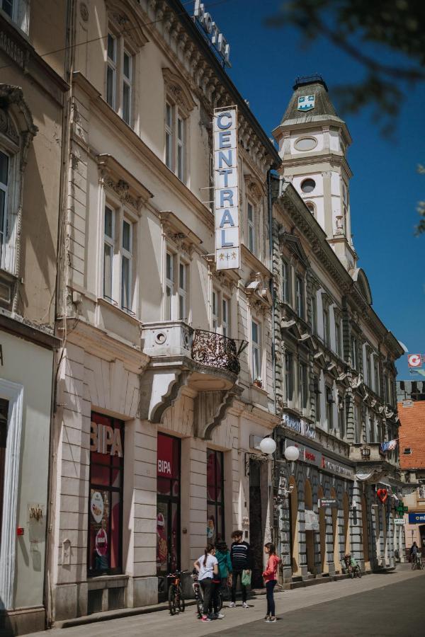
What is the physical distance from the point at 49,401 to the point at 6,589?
3.40 m

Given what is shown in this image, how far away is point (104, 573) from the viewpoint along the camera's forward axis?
1662cm

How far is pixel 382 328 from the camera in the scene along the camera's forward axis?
176 ft

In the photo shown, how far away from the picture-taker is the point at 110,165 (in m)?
17.6

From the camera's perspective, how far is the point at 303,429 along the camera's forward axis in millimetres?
32312

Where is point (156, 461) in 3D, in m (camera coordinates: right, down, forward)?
(-1.34, 3.43, 19.14)

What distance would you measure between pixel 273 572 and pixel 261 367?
38.7 ft

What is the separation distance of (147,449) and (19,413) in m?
5.63

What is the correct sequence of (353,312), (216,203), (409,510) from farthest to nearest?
(409,510) > (353,312) > (216,203)

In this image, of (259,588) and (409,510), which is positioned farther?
(409,510)

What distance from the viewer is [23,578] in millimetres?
13273

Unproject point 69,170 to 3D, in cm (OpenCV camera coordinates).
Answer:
(-287, -297, 1609)

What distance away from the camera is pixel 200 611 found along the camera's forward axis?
16.5m

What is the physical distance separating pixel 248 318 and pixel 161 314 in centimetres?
720

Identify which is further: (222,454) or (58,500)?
(222,454)

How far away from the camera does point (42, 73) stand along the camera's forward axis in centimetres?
1527

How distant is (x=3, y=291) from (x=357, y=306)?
1370 inches

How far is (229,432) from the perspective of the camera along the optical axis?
24109 mm

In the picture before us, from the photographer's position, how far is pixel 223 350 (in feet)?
67.1

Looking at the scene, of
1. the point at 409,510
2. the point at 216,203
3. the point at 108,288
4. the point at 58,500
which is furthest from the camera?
the point at 409,510

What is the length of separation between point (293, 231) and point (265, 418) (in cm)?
1009

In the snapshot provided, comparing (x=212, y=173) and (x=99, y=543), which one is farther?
(x=212, y=173)

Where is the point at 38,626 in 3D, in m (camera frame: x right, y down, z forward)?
(-2.91, 5.16, 13.41)
